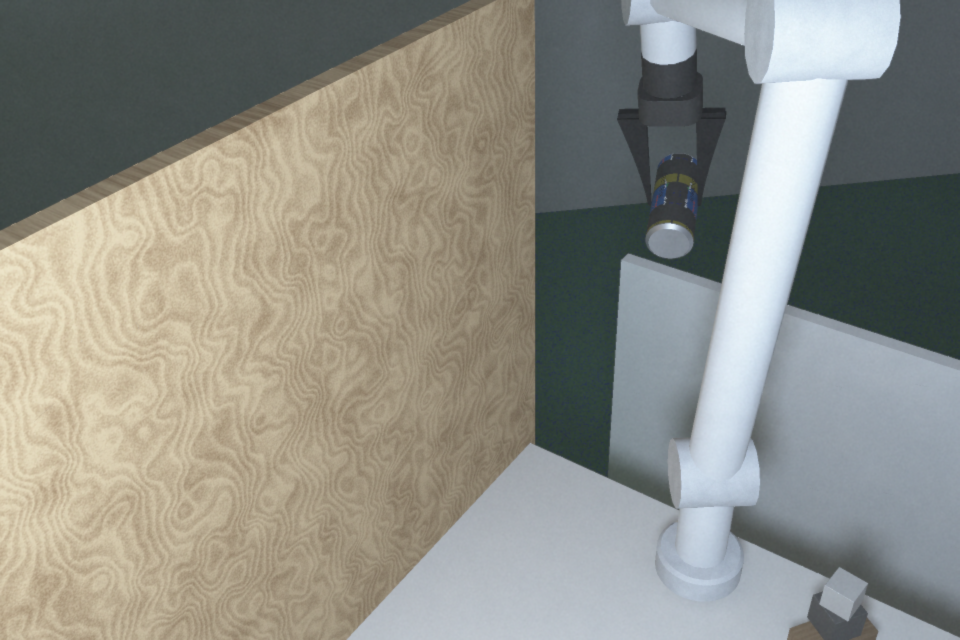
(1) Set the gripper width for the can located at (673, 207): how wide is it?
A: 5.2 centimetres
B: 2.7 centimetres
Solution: A
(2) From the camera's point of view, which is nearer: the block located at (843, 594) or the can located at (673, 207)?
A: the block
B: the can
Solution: A
